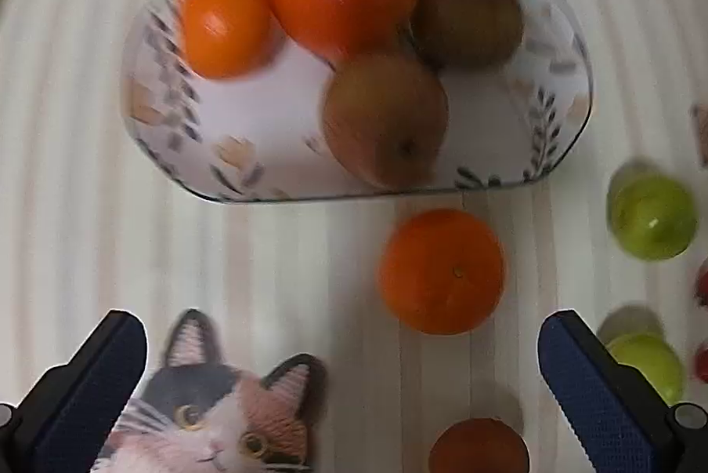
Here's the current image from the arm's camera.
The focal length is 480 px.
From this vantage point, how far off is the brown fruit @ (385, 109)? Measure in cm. The depth is 20.6 centimetres.
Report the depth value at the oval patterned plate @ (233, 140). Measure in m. Depth: 0.268 metres.
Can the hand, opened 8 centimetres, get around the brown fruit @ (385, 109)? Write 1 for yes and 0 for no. 1
